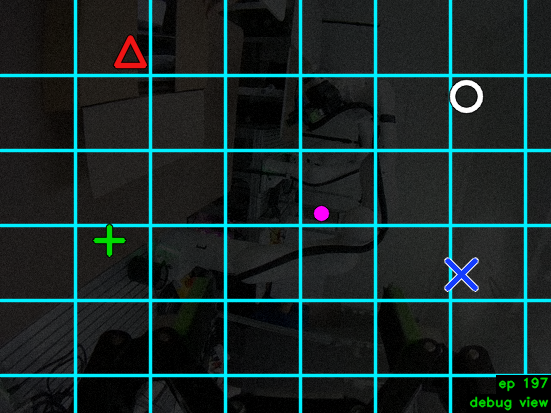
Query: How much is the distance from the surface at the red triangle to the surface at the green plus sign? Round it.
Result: Roughly 0.4 m.
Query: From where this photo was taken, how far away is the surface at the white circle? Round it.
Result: Roughly 2.7 m.
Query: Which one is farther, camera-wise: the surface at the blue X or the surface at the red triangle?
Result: The surface at the blue X.
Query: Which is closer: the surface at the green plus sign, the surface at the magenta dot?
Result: The surface at the green plus sign.
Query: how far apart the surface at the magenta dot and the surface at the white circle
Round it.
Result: Roughly 2.0 m.
